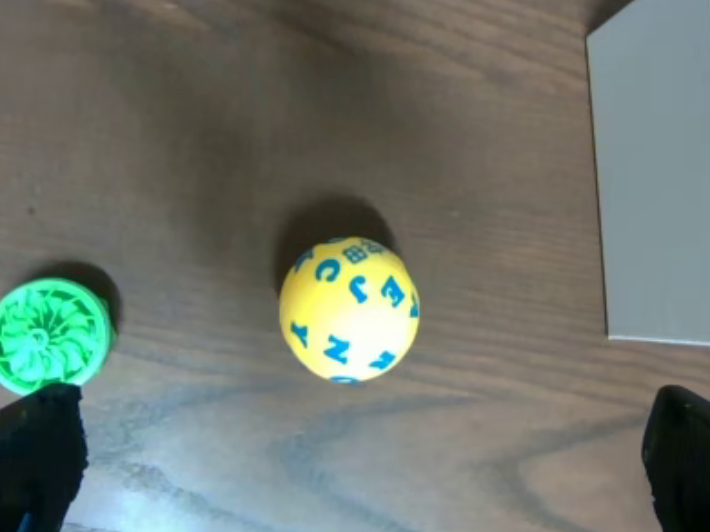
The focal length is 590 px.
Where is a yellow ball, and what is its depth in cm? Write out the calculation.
Pixel: (349, 305)
Opposite edges: (349, 238), (349, 382)
Apparent size = 382 - 238 = 144 px
True size ≈ 6.3 cm
Distance = focal length × true size / apparent size = 590 × 6.3 / 144 = 25.8 cm
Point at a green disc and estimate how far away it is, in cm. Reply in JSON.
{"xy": [48, 342], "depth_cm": 25.5}
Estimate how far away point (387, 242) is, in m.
0.323
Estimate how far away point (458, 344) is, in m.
0.321
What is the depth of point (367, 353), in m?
0.252
